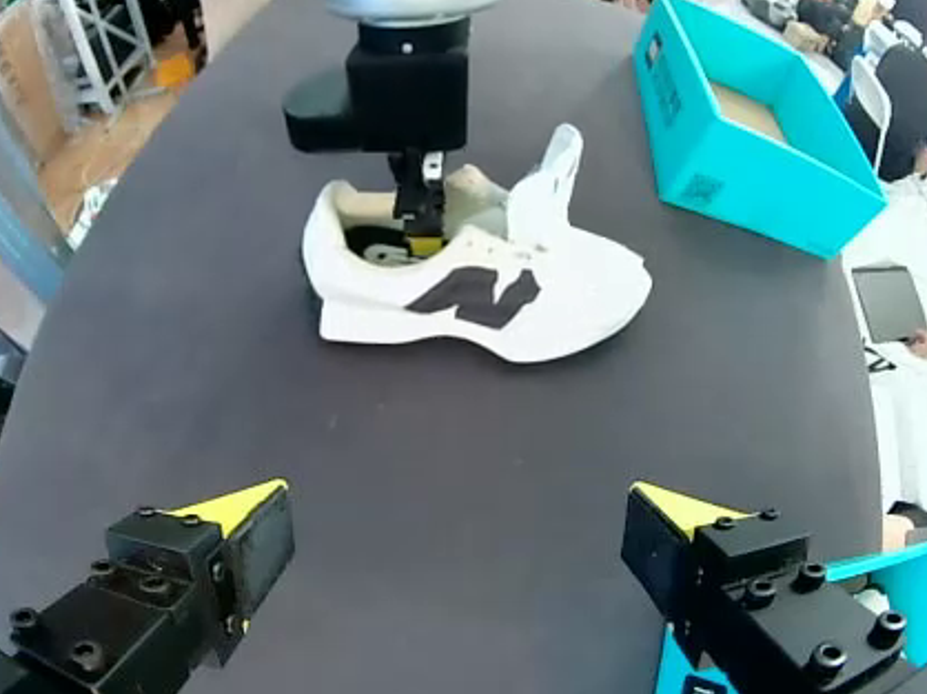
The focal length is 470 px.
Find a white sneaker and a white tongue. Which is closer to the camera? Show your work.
White sneaker: at (528, 287), depth ≈ 34.7 cm
White tongue: at (540, 202), depth ≈ 31.0 cm
Comparison: 31.0 < 34.7
Answer: white tongue
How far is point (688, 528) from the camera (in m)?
0.080
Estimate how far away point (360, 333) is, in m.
0.360
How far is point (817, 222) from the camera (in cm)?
46.1
